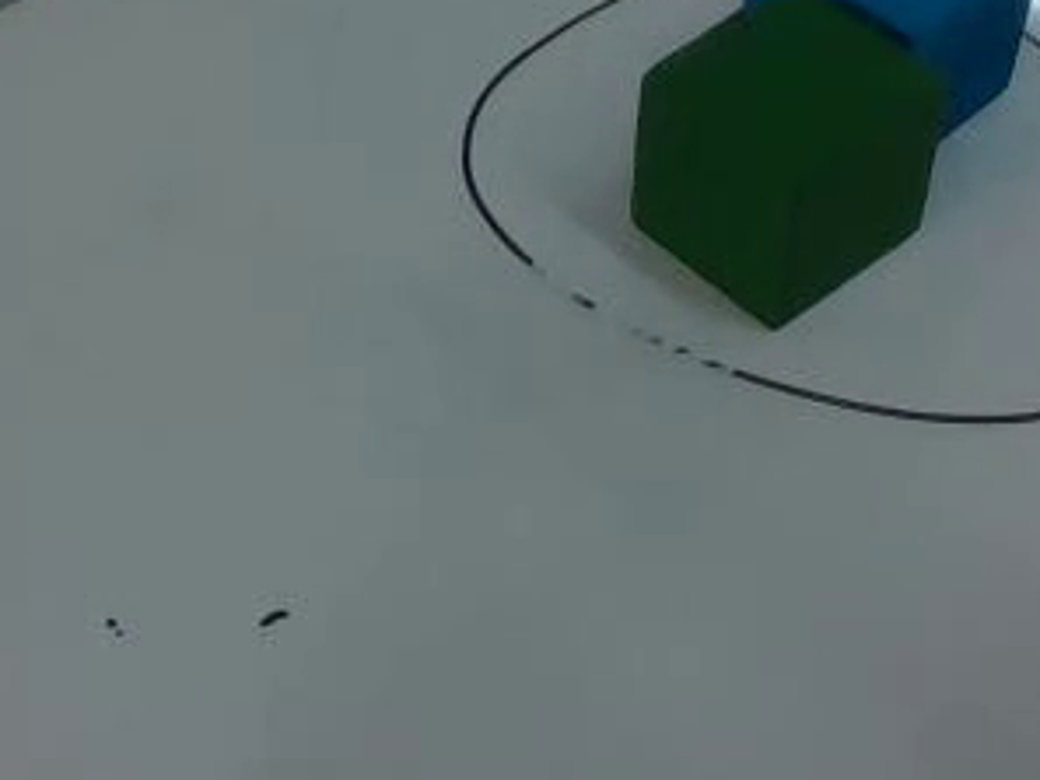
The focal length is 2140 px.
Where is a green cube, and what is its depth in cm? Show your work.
Pixel: (786, 131)
Edge pixels: (691, 269), (874, 30)
Span in the image = sqrt((874 - 691)**2 + (269 - 30)**2) = 301 px
Actual span ~ 6.8 cm
Distance = focal length * actual span / span in the image = 2140 * 6.8 / 301 = 48.3 cm
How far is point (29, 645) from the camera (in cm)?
46.2
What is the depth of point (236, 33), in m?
0.589
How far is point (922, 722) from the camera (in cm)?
43.5
